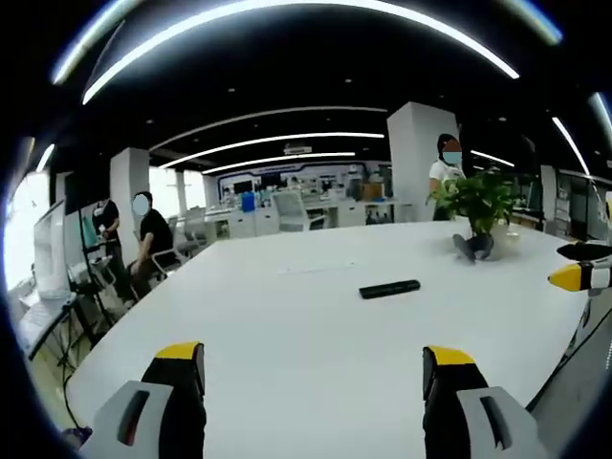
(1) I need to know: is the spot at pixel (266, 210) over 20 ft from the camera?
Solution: No
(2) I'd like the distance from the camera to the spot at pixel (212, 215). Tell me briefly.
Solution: 8.8 ft.
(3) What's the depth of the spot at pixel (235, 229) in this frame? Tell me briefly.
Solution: 8.7 ft.
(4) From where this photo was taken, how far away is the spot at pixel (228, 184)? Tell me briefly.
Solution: 14.5 ft or so.
